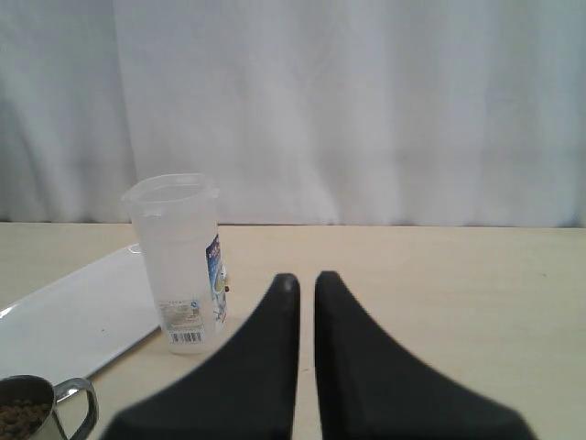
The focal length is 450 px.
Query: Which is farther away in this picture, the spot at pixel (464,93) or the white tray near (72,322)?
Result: The spot at pixel (464,93) is further away.
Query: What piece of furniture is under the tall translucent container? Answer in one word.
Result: Table
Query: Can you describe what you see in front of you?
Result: A tall translucent container with a label stands on a pale tan surface, beside a flat white item. A mug holding small brown pieces is partly visible at the lower left, and a pale curtain-like backdrop hangs behind everything. The dark fingers of my gripper reach in from the bottom.
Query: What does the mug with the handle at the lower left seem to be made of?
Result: Shiny metal
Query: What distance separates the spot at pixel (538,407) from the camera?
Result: Approximately 0.364 m.
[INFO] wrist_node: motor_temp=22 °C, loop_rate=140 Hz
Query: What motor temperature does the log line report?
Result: The log line reports a motor temperature of 22 °C.
